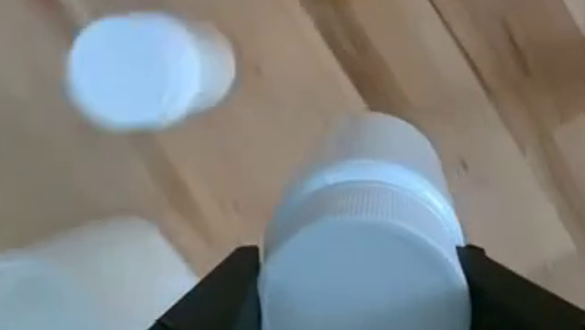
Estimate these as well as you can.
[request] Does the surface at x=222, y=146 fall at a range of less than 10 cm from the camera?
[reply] nope
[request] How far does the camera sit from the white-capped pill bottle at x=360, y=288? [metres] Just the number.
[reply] 0.09
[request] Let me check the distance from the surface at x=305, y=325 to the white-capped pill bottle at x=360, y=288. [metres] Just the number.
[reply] 0.01
